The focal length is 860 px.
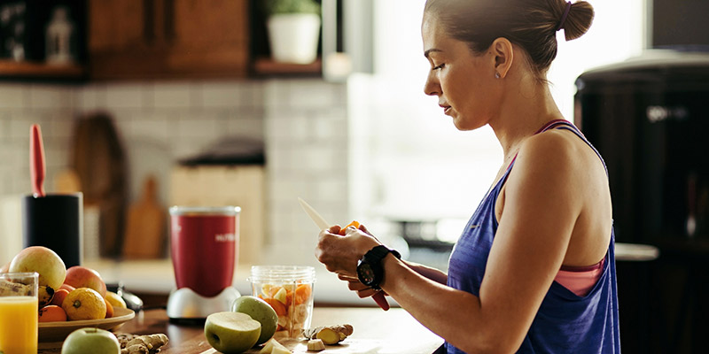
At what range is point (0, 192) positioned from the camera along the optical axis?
392 centimetres

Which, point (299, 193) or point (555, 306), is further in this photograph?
point (299, 193)

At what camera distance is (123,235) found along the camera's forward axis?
4176mm

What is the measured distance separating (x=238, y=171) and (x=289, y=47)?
2.03 feet

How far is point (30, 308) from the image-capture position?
1.37m

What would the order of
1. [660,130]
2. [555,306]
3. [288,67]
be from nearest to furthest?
[555,306] < [660,130] < [288,67]

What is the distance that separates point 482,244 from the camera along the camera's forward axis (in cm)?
139

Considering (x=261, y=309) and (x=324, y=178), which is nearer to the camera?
(x=261, y=309)

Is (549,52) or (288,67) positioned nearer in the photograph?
(549,52)

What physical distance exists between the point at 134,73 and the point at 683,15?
90.0 inches

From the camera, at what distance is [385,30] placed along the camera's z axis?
3.89 m

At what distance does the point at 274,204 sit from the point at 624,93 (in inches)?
64.7

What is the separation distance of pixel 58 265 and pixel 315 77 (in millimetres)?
2190

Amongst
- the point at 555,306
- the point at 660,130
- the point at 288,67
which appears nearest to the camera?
the point at 555,306

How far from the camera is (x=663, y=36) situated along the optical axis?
300cm

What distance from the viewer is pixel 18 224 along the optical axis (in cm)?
369

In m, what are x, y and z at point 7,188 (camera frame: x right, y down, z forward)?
(-1.61, 0.05, 3.97)

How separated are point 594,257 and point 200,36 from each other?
2.67 m

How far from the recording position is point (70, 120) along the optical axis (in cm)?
427

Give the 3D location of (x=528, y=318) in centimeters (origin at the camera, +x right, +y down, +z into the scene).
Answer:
(26, 21, 127)

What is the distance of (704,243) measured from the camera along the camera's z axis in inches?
105

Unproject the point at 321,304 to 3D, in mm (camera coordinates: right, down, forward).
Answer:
(-119, 458, 3066)

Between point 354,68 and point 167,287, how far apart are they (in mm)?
1180
